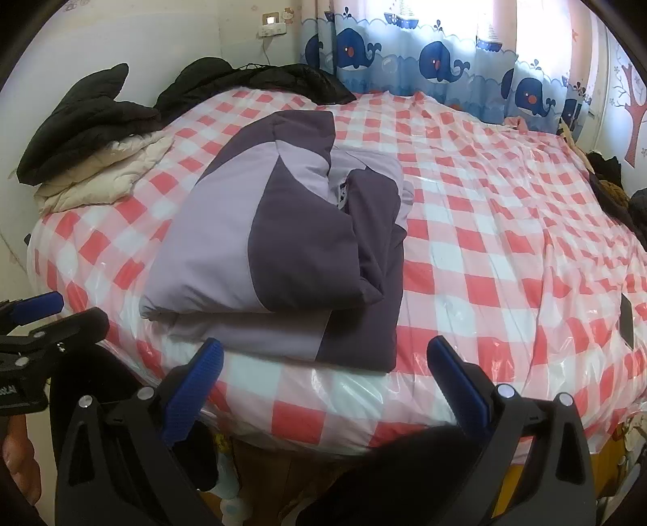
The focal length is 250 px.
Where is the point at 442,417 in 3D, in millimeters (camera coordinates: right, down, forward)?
(125, 154, 206)

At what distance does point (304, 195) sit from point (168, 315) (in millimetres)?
200

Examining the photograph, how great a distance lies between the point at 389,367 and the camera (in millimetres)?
223

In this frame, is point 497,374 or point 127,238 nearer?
point 497,374

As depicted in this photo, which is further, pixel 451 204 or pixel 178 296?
pixel 451 204

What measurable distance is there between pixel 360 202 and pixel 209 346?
0.692 feet

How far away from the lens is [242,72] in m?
0.724

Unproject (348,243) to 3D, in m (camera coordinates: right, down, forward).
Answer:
(0.019, -0.021, 0.189)

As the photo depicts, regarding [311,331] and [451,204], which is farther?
[451,204]

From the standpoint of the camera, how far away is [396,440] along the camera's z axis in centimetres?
21.8

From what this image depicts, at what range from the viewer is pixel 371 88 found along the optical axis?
37.61 inches

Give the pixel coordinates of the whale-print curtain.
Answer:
[404,61]

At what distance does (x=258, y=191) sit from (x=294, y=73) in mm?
966

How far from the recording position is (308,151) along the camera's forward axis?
0.280m

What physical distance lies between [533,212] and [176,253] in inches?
26.25

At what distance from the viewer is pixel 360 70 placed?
2.963 feet

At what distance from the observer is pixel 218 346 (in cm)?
10.9

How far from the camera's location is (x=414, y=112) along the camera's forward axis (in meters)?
0.769
